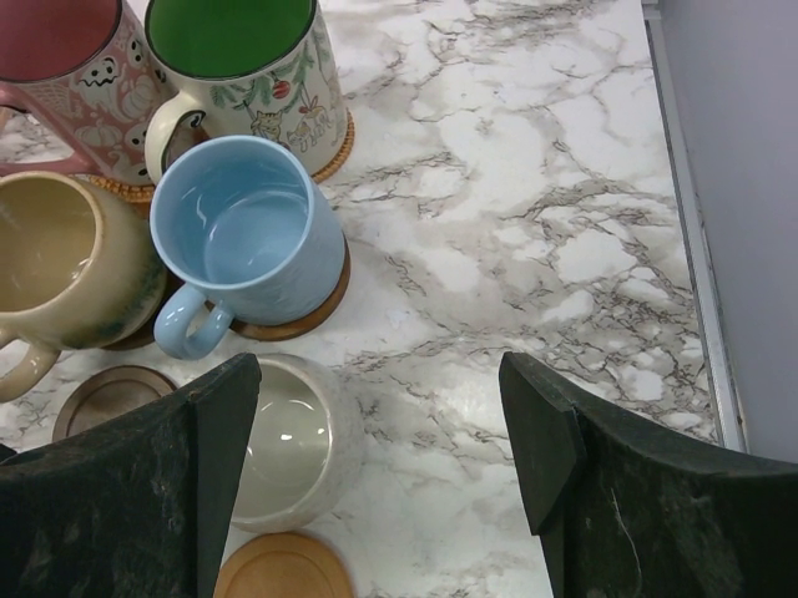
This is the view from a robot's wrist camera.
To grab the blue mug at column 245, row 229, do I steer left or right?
Left, as far as I can tell.
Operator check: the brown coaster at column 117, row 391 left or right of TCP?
Confirmed: left.
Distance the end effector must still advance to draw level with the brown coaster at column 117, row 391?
3.3 in along the approach axis.
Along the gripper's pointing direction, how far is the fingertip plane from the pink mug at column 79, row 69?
Roughly 7.1 in.
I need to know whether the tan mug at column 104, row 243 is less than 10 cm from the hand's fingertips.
No.
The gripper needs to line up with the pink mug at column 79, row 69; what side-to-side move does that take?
It comes to 6.4 in left.
